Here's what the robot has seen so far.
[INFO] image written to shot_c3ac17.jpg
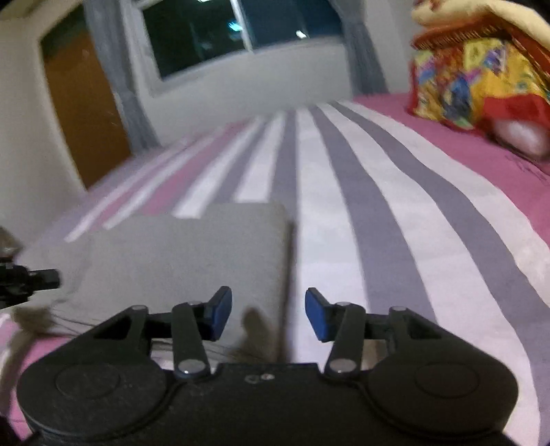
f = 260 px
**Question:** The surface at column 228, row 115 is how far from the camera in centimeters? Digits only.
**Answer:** 186.7

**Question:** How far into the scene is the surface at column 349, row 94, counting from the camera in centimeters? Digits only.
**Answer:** 171.9

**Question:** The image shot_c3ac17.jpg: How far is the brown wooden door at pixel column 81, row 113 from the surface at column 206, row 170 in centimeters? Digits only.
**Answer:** 226.7

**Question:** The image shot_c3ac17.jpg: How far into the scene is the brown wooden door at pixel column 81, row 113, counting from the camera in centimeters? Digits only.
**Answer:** 176.5

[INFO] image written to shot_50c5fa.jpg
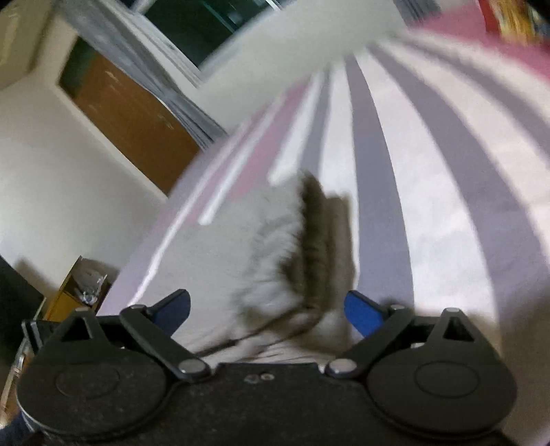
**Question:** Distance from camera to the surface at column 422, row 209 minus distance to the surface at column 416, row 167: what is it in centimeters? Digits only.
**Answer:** -3.3

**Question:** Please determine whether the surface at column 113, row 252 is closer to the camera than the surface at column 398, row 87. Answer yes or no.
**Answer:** No.

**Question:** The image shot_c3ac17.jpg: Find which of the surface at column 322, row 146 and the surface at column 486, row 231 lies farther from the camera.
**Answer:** surface at column 322, row 146

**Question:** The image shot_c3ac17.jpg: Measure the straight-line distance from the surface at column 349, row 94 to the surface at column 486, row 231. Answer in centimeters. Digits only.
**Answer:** 192.4

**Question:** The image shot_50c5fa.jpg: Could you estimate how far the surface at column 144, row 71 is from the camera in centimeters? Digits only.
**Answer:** 153.7

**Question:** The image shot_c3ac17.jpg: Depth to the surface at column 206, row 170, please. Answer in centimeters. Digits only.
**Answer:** 58.7

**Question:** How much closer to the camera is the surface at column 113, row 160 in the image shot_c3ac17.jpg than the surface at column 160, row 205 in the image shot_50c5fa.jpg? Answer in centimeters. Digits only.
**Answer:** 66.4

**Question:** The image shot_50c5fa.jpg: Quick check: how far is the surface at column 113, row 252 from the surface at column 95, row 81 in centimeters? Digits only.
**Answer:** 171.9

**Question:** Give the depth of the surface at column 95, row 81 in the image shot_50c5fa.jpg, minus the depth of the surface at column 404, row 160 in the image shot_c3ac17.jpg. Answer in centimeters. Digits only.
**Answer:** 136.8

